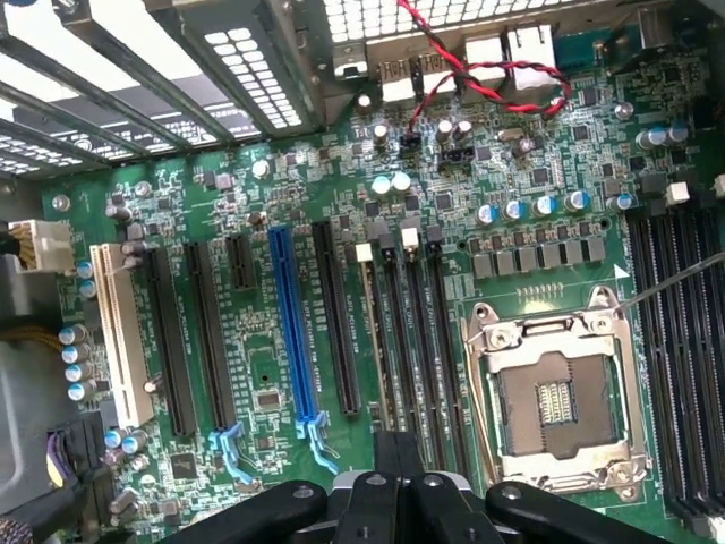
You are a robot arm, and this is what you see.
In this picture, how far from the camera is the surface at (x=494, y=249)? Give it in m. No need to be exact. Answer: ~0.21 m.
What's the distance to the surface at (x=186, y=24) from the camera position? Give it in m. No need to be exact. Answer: ~0.11 m.
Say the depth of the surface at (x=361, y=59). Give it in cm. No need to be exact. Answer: ~18 cm.
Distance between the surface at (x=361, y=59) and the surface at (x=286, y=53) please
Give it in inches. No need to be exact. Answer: ~2 in.
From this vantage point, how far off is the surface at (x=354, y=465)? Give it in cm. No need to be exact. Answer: ~22 cm.
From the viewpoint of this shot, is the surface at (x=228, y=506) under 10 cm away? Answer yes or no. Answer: No.
